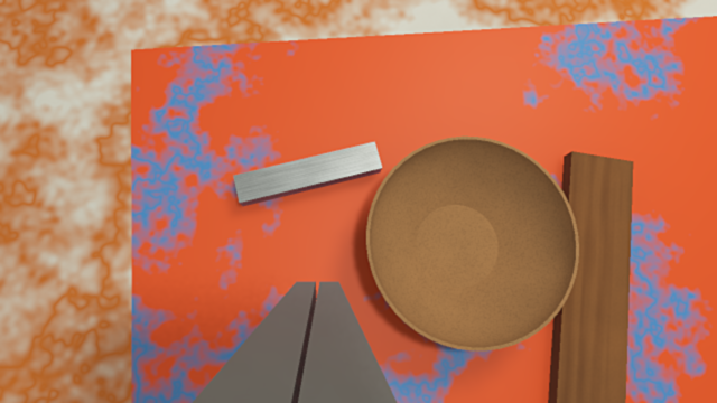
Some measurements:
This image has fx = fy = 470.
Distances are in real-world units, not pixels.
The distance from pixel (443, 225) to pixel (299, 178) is 3 in.
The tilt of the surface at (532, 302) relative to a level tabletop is 51 degrees.
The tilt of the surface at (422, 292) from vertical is 53 degrees.
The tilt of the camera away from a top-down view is 12 degrees.
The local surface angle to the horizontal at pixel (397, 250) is 38 degrees.
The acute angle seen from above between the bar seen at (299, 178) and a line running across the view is 15 degrees.
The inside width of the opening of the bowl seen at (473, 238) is 4 in.
